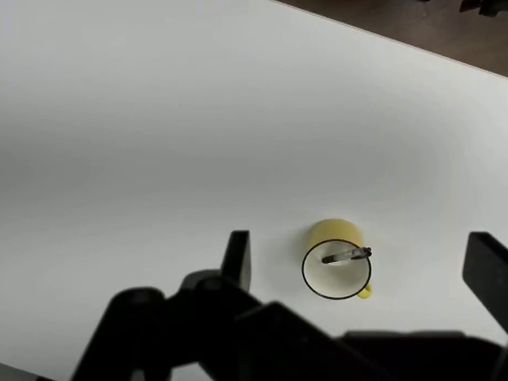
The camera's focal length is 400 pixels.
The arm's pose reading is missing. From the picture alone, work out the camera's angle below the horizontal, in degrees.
67
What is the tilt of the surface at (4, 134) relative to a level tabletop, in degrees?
0
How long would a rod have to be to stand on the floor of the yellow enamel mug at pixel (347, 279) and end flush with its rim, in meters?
0.08
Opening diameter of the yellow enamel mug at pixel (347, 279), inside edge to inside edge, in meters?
0.08
